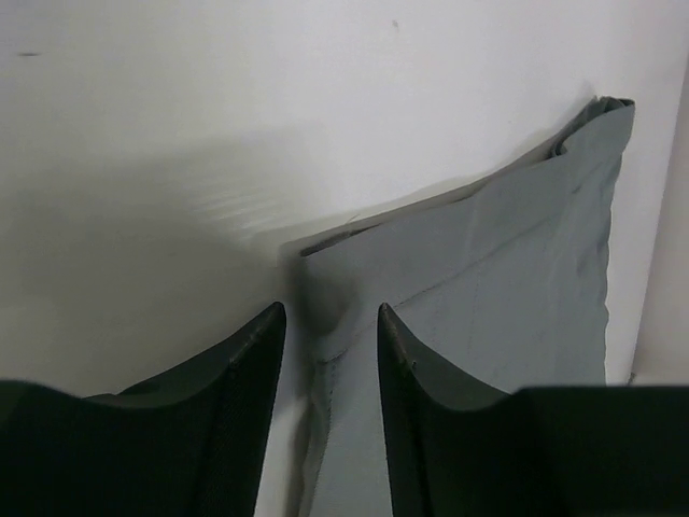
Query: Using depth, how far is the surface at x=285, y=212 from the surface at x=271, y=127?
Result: Just about 2.8 centimetres.
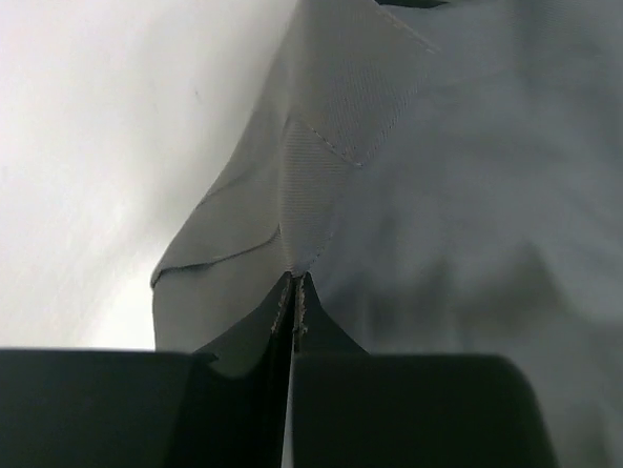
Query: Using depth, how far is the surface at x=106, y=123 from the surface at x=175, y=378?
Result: Just about 21.7 centimetres.
